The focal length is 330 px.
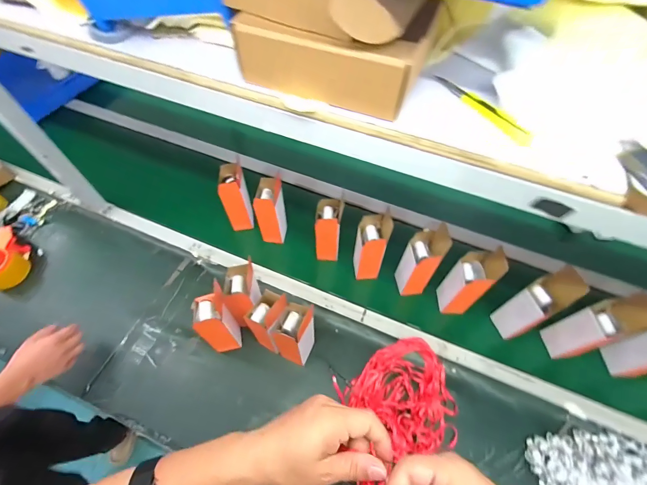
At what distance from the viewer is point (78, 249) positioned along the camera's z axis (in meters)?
0.93

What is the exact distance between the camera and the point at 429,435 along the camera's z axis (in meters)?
0.67

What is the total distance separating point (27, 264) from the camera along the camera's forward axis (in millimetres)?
875

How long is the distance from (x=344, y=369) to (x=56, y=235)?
35.68 inches

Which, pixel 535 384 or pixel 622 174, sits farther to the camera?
pixel 535 384

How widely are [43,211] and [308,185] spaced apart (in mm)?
810

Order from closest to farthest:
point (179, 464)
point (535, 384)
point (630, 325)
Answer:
point (179, 464) → point (630, 325) → point (535, 384)

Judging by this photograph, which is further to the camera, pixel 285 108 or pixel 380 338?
pixel 380 338

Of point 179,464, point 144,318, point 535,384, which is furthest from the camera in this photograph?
point 144,318

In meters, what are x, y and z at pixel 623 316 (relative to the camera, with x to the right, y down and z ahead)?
(0.607, 0.150, 0.660)

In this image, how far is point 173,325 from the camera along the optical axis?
81.1 centimetres

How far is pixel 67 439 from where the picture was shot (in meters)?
1.06

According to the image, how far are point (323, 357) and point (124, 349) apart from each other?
1.568 feet

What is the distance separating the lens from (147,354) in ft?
2.54

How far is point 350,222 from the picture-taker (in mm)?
962

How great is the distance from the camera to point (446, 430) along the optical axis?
68.2 centimetres

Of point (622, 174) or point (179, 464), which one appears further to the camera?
point (622, 174)

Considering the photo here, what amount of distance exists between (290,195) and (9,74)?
1.05 meters

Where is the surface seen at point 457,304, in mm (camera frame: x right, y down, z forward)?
(310, 143, 758)

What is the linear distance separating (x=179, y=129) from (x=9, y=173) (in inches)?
26.25

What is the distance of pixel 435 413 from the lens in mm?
699

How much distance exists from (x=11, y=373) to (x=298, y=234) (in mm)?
724

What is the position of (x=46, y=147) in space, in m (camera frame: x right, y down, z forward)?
(-0.692, -0.237, 0.816)
